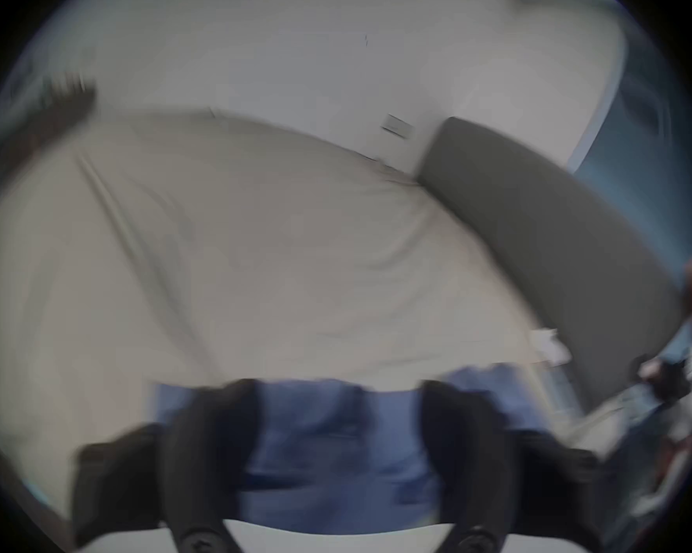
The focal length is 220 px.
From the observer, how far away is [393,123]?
1.106m

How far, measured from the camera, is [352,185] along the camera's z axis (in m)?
0.729

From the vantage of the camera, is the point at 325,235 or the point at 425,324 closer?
the point at 425,324

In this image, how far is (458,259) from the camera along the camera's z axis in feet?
1.980

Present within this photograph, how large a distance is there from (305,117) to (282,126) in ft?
0.463

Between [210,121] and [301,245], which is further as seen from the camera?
[210,121]

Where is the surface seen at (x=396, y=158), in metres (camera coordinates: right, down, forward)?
(0.321, -0.756, 1.273)

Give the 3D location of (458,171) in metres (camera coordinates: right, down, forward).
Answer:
(0.576, -0.546, 0.975)

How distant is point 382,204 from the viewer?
2.277 feet

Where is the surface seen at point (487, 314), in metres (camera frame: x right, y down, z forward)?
(0.323, 0.084, 0.440)

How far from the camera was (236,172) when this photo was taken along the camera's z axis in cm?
51.4

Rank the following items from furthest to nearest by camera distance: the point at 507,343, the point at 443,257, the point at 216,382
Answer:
the point at 443,257
the point at 507,343
the point at 216,382

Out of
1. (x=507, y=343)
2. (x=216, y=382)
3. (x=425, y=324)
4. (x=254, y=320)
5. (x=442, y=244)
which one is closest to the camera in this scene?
(x=216, y=382)

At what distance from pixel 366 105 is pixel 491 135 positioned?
0.685 m

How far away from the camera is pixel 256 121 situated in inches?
38.49

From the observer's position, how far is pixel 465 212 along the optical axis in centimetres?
92.5

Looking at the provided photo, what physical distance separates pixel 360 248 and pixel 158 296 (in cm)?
35.9

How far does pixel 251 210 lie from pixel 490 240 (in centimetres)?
86.4

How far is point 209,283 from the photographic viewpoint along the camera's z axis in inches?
10.20

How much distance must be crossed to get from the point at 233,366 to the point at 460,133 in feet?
4.503

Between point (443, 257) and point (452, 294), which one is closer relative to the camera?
point (452, 294)

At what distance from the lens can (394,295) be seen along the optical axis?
37.4 cm

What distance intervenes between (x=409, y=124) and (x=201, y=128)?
1.137m
